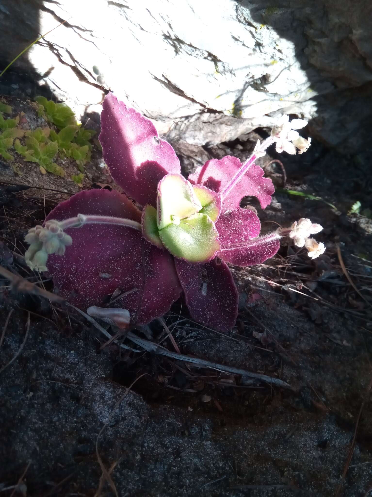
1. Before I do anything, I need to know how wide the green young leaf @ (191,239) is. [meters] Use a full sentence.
To grasp the green young leaf @ (191,239), the gripper must open about 0.020 m.
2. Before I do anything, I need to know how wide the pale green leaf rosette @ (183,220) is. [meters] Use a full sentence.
To grasp the pale green leaf rosette @ (183,220), the gripper must open about 0.033 m.
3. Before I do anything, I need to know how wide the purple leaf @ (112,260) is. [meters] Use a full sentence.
To grasp the purple leaf @ (112,260), the gripper must open about 0.040 m.
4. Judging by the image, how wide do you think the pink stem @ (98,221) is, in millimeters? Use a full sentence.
The real width of the pink stem @ (98,221) is roughly 3 mm.
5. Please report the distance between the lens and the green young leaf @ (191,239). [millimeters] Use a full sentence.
Looking through the camera, the green young leaf @ (191,239) is about 189 mm away.
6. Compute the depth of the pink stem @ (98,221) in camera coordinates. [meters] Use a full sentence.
The estimated depth of the pink stem @ (98,221) from the camera is 0.182 m.
